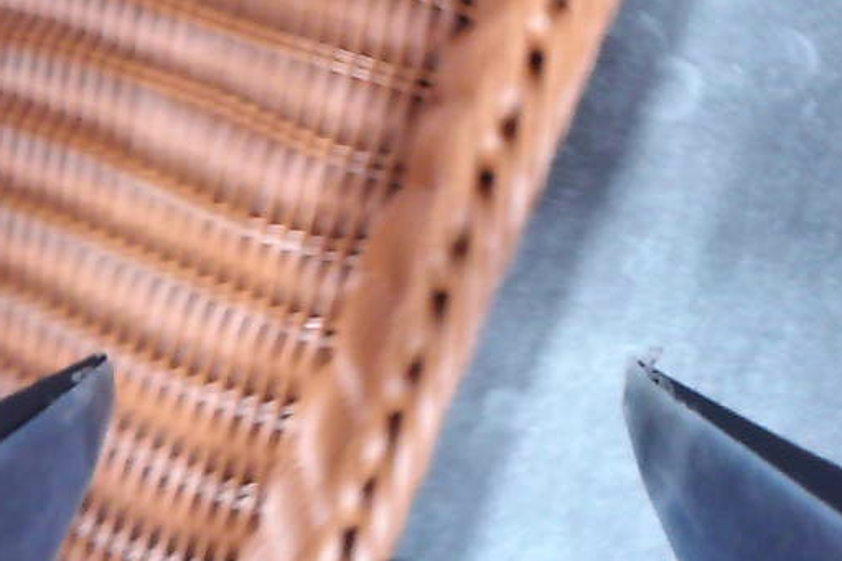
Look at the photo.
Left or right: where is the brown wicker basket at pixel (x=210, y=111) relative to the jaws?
left

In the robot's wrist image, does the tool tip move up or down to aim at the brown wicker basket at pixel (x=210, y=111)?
Up in the wrist-cam view.

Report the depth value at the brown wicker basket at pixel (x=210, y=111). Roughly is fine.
Close to 8 inches.

